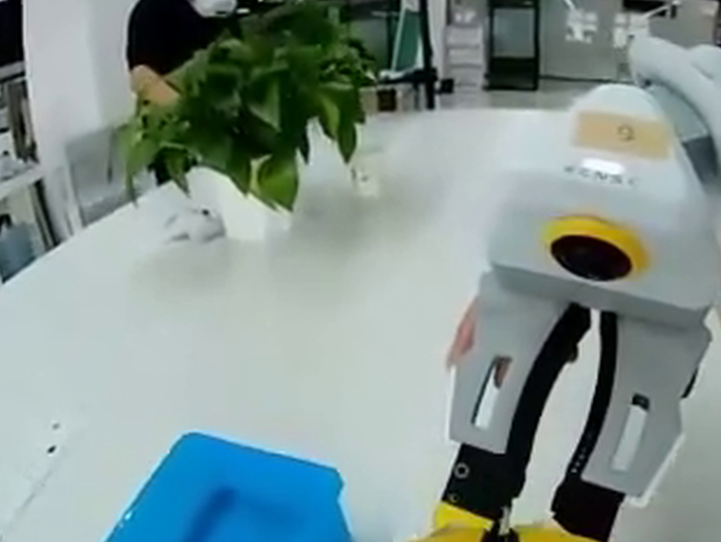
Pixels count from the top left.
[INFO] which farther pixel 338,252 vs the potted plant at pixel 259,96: pixel 338,252
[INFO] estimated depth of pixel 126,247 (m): 0.842
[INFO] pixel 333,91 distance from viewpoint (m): 0.619
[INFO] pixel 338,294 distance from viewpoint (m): 0.554
